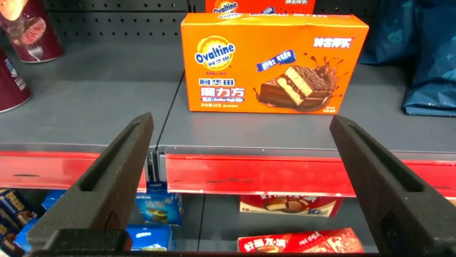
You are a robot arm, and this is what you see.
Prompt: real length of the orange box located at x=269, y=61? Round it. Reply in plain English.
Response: Maybe 0.17 metres.

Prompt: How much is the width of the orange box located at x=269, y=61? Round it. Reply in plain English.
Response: Maybe 0.10 metres.

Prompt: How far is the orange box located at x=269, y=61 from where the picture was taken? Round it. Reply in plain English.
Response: The camera is 0.24 metres from the orange box located at x=269, y=61.

